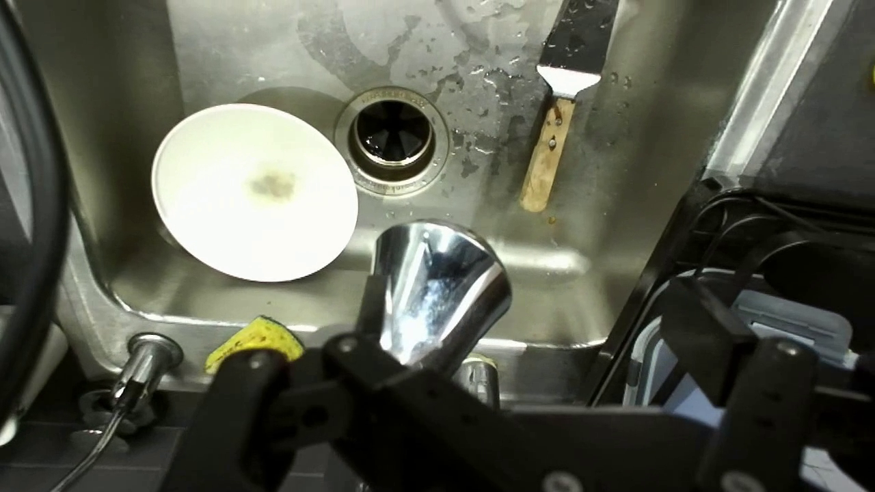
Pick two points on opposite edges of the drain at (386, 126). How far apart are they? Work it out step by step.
True size ≈ 11.4 cm
Edges: (367, 91), (420, 188)
Apparent size = √((420 − 367)² + (188 − 91)²) = 111 px
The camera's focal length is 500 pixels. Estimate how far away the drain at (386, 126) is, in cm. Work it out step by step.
Distance from the camera = focal length × true size / apparent size = 500 × 11.4 / 111 = 51.4 cm
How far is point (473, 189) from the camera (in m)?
0.53
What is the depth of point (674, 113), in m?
0.42
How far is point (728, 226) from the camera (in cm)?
34.9
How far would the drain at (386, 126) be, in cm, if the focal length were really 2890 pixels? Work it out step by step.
Distance from the camera = focal length × true size / apparent size = 2890 × 11.4 / 111 = 296.8 cm
